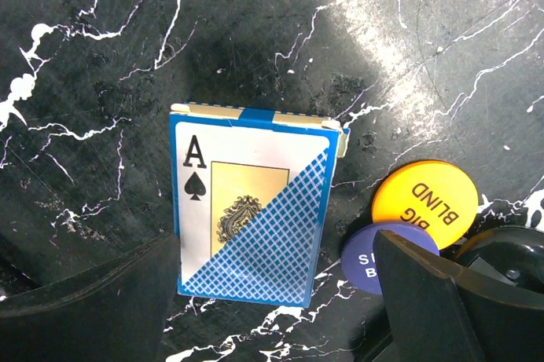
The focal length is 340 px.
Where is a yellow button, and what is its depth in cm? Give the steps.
Pixel: (426, 196)
Opposite edges: (417, 225), (443, 162)
Size in the image = sqrt((443 - 417)**2 + (225 - 162)**2) = 68 px
Physical size ~ 3.2 cm
Depth = focal length * physical size / size in the image = 340 * 3.2 / 68 = 16.0 cm
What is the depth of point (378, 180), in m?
0.16
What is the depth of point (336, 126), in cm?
12.9
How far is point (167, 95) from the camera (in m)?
0.15
